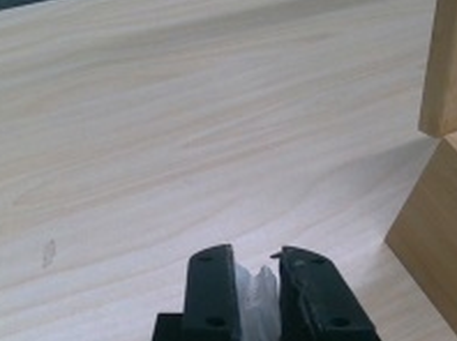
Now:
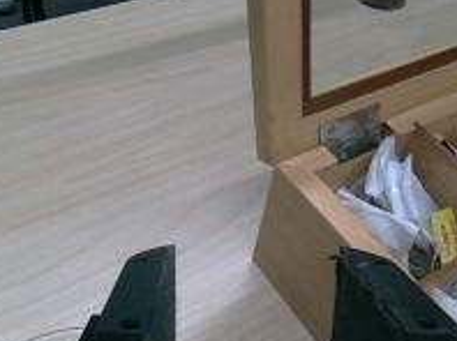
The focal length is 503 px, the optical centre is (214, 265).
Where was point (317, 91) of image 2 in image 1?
out of view
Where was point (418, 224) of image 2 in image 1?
out of view
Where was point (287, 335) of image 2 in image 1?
[424, 325]
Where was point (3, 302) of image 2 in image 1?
[124, 267]
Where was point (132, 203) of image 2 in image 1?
[254, 173]
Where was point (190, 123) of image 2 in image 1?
[312, 91]
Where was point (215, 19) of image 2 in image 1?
out of view
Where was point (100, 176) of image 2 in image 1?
[219, 142]
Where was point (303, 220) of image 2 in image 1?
out of view
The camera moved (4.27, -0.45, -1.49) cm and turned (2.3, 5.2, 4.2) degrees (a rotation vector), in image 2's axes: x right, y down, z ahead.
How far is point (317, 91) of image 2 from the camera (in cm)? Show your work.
Same point in image 1: out of view, so can't triangulate
Depth ≈ 22.4 cm
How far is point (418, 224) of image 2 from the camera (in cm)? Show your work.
Same point in image 1: out of view, so can't triangulate
Depth ≈ 21.5 cm
